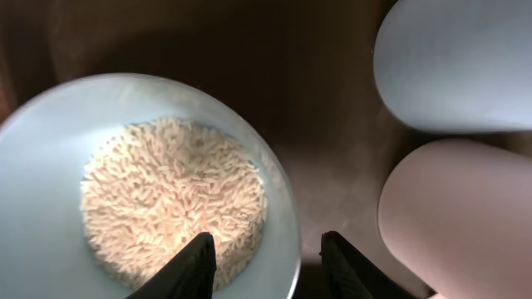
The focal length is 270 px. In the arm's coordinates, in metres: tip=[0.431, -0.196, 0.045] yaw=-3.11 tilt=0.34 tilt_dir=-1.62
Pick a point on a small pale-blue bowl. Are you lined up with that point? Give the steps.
Small pale-blue bowl: pixel (33, 167)
Where the gripper would land: (263, 207)
Offset right in the image ~ -0.094 m
Offset up in the image ~ 0.023 m
Image right, in the arm's axes = (cos(yaw), sin(yaw)) = (cos(-3.11), sin(-3.11)) = (-1.000, -0.032)
Image up, in the arm's axes = (-sin(yaw), cos(yaw)) = (0.032, -1.000)
Move = offset right * image right + offset up * image up = -0.094 * (-1.000, -0.032) + 0.023 * (0.032, -1.000) = (0.095, -0.020) m
New position = tip + move = (0.431, -0.196) + (0.095, -0.020) = (0.526, -0.216) m
Length of the move = sqrt(0.095**2 + (-0.020)**2) = 0.097 m
Lined up (within 0.02 m)? 0.097 >= 0.02, so no
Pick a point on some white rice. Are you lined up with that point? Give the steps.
White rice: pixel (170, 195)
Where the gripper would land: (263, 207)
Offset right in the image ~ -0.045 m
Offset up in the image ~ 0.007 m
Image right, in the arm's axes = (cos(yaw), sin(yaw)) = (cos(-3.11), sin(-3.11)) = (-1.000, -0.032)
Image up, in the arm's axes = (-sin(yaw), cos(yaw)) = (0.032, -1.000)
Move = offset right * image right + offset up * image up = -0.045 * (-1.000, -0.032) + 0.007 * (0.032, -1.000) = (0.045, -0.006) m
New position = tip + move = (0.431, -0.196) + (0.045, -0.006) = (0.476, -0.202) m
Length of the move = sqrt(0.045**2 + (-0.006)**2) = 0.045 m
Lined up (within 0.02 m)? 0.045 >= 0.02, so no
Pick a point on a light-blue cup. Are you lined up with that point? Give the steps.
Light-blue cup: pixel (453, 58)
Where the gripper would land: (263, 207)
Offset right in the image ~ 0.059 m
Offset up in the image ~ 0.064 m
Image right, in the arm's axes = (cos(yaw), sin(yaw)) = (cos(-3.11), sin(-3.11)) = (-1.000, -0.032)
Image up, in the arm's axes = (-sin(yaw), cos(yaw)) = (0.032, -1.000)
Move = offset right * image right + offset up * image up = 0.059 * (-1.000, -0.032) + 0.064 * (0.032, -1.000) = (-0.057, -0.066) m
New position = tip + move = (0.431, -0.196) + (-0.057, -0.066) = (0.374, -0.262) m
Length of the move = sqrt((-0.057)**2 + (-0.066)**2) = 0.087 m
Lined up (within 0.02 m)? 0.087 >= 0.02, so no
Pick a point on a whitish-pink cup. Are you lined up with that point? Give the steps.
Whitish-pink cup: pixel (457, 217)
Where the gripper would land: (263, 207)
Offset right in the image ~ 0.069 m
Offset up in the image ~ 0.010 m (measured parallel to the ground, though from here the point appears below the landing spot)
Image right, in the arm's axes = (cos(yaw), sin(yaw)) = (cos(-3.11), sin(-3.11)) = (-1.000, -0.032)
Image up, in the arm's axes = (-sin(yaw), cos(yaw)) = (0.032, -1.000)
Move = offset right * image right + offset up * image up = 0.069 * (-1.000, -0.032) + 0.010 * (0.032, -1.000) = (-0.069, -0.012) m
New position = tip + move = (0.431, -0.196) + (-0.069, -0.012) = (0.362, -0.208) m
Length of the move = sqrt((-0.069)**2 + (-0.012)**2) = 0.070 m
Lined up (within 0.02 m)? 0.070 >= 0.02, so no
